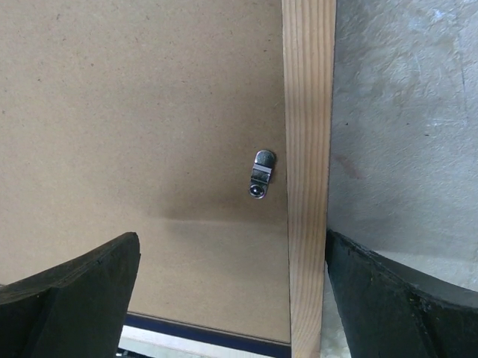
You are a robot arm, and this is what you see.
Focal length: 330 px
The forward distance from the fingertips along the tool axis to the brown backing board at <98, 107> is 4.6 centimetres.
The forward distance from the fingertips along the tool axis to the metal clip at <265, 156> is 2.0 centimetres.
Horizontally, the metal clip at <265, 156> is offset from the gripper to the right.
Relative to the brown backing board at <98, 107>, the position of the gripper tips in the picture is lower.
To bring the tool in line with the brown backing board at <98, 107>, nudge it left.
